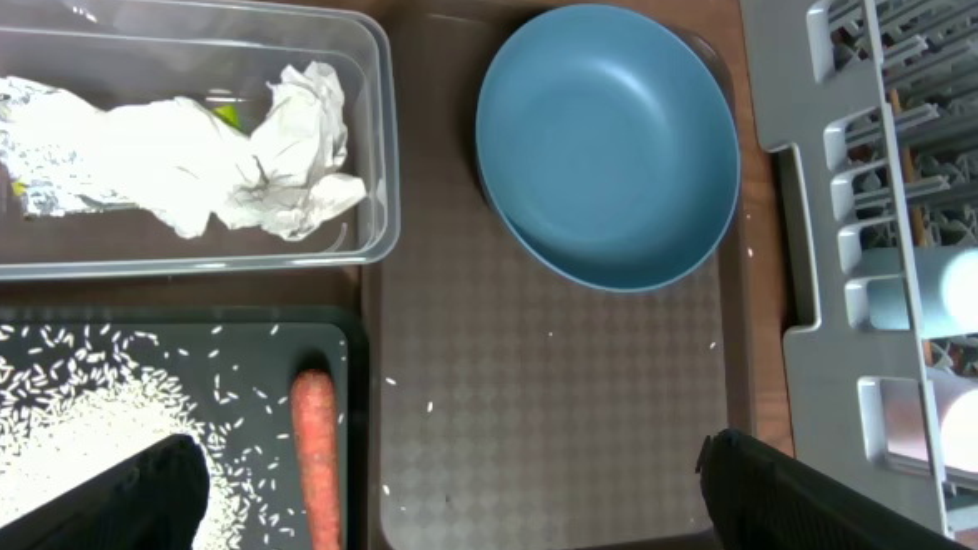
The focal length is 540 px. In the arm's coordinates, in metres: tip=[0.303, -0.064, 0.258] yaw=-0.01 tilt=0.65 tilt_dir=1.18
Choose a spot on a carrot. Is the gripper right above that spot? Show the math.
Carrot: at (310, 391)
Where the gripper would land: (331, 376)
Error right in the picture ≈ -0.014 m
Error up in the picture ≈ -0.007 m
Picture right, in the arm's axes = (cos(yaw), sin(yaw)) = (cos(-0.01), sin(-0.01)) = (1.000, -0.010)
Picture up, in the arm's axes = (-sin(yaw), cos(yaw)) = (0.010, 1.000)
Move = error right · picture right + error up · picture up = -0.014 · (1.000, -0.010) + (-0.007) · (0.010, 1.000) = (-0.014, -0.007) m
Goal = tip + move = (0.303, -0.064) + (-0.014, -0.007) = (0.289, -0.071) m
Distance to move = √((-0.014)² + (-0.007)²) = 0.016 m
Lined up (within 0.02 m)? 0.016 < 0.02, so yes
